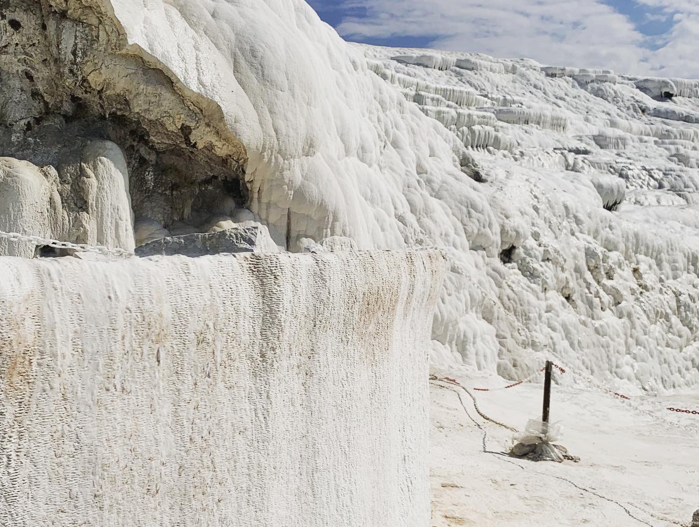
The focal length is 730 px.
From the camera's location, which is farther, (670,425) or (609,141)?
(609,141)

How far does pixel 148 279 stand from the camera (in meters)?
2.13

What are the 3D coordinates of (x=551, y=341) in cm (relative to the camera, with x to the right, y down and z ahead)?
(316, 121, 1145)

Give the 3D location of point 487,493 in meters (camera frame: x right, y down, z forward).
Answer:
(0.97, 1.61, 5.14)

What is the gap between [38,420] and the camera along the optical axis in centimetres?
186

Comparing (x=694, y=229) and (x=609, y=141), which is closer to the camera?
(x=694, y=229)

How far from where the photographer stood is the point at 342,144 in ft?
28.3

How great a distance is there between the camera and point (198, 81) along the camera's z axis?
636 centimetres

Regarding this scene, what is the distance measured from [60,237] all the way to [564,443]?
16.3 feet

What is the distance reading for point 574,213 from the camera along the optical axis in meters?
13.1

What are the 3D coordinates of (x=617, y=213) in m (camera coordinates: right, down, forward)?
(5.65, -1.05, 15.45)

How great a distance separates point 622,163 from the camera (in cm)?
2068

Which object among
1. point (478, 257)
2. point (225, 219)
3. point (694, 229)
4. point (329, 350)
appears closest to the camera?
point (329, 350)

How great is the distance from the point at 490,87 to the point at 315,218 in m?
21.6

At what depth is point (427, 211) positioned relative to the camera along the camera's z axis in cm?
1054

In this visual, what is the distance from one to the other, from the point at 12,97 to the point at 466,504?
4836mm

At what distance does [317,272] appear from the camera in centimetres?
283

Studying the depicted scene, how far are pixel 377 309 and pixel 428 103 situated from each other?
567 inches

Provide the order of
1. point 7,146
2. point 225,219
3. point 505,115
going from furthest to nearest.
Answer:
point 505,115
point 225,219
point 7,146

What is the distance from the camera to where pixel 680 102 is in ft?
110

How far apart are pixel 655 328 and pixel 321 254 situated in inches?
460

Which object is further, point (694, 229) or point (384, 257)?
point (694, 229)

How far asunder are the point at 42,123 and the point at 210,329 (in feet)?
15.5
